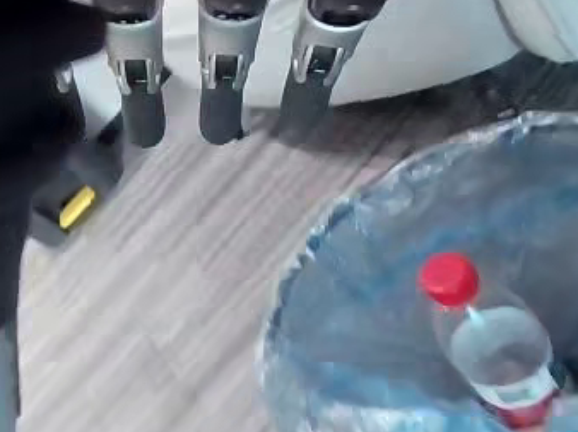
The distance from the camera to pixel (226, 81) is 17.5 cm.
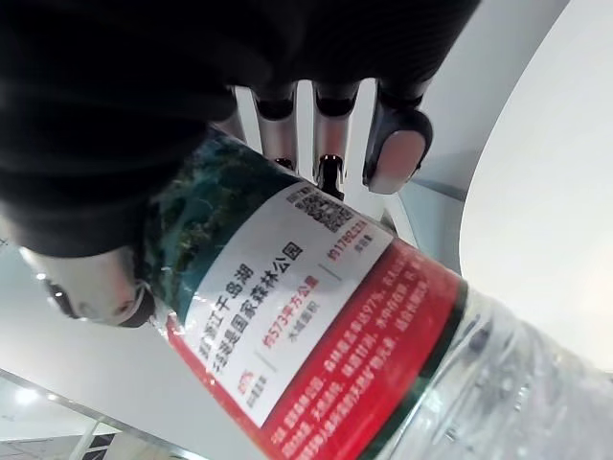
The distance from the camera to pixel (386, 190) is 11.7 cm.
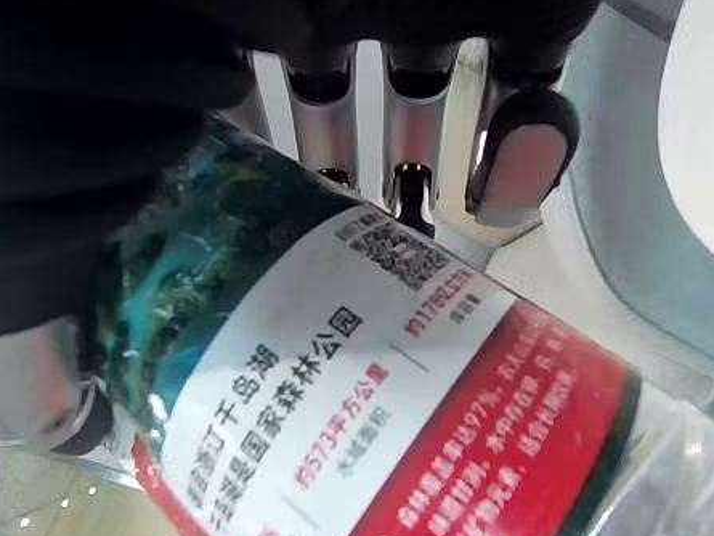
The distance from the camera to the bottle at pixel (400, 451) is 6.2 cm.
